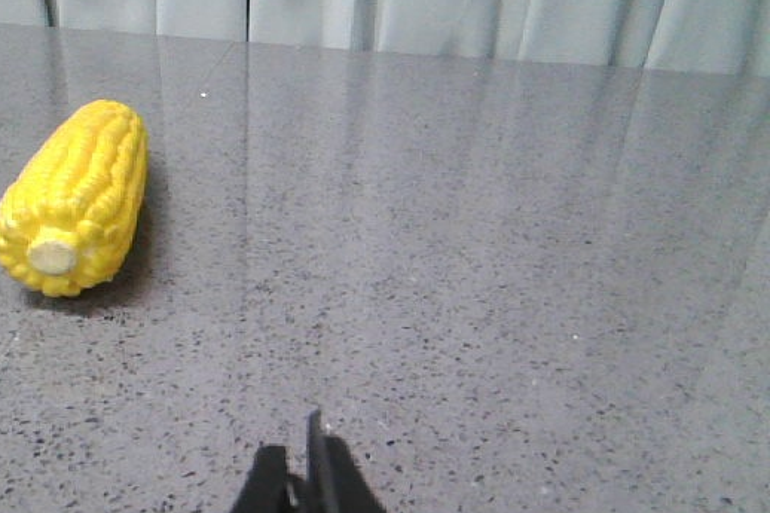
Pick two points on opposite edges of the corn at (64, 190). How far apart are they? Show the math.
Actual size ≈ 4.9 cm
Endpoints: (24, 170), (135, 225)
Apparent size = √((135 − 24)² + (225 − 170)²) = 124 px
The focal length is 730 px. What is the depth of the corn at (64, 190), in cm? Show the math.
Distance = focal length × actual size ÷ apparent size = 730 × 4.9 ÷ 124 = 28.8 cm
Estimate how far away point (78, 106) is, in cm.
51.8
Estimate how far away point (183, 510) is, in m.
0.202
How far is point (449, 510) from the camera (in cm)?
20.7
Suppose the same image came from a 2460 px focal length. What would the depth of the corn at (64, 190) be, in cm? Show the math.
Distance = focal length × actual size ÷ apparent size = 2460 × 4.9 ÷ 124 = 97.2 cm
